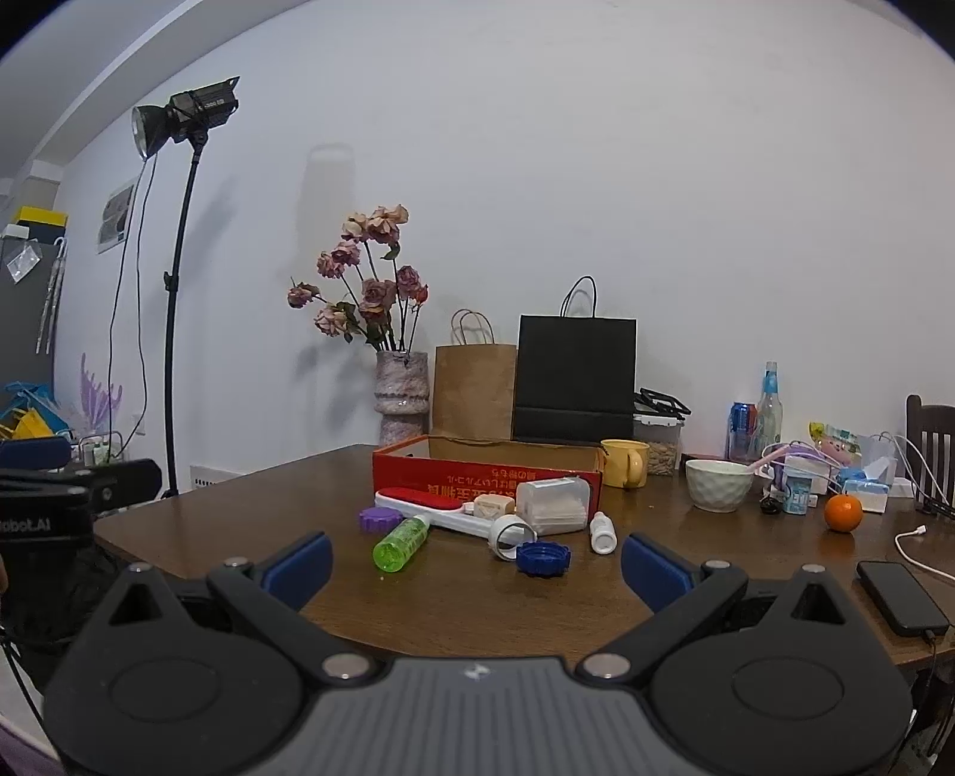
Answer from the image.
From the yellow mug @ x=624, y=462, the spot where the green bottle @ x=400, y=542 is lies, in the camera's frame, 34 cm left, 5 cm down and 35 cm back.
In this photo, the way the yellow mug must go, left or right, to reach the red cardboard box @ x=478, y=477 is left.
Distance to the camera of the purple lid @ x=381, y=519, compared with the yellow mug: closer.
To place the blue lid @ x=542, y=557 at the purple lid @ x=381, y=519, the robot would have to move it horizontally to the left in the image.
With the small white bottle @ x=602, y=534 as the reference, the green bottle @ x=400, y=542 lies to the left in the picture.
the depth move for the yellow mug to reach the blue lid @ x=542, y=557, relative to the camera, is closer
